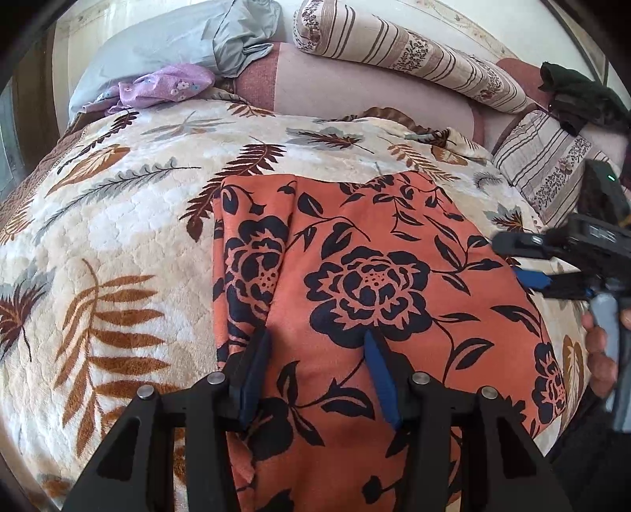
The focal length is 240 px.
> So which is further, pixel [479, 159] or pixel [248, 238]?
Pixel [479, 159], it's more distant.
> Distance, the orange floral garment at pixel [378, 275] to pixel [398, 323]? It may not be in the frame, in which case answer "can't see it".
The distance is about 3.1 cm.
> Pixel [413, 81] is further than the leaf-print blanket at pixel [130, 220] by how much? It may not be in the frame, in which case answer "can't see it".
Pixel [413, 81] is farther by 28.2 cm.
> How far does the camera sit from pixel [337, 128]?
That's 44.0 cm.
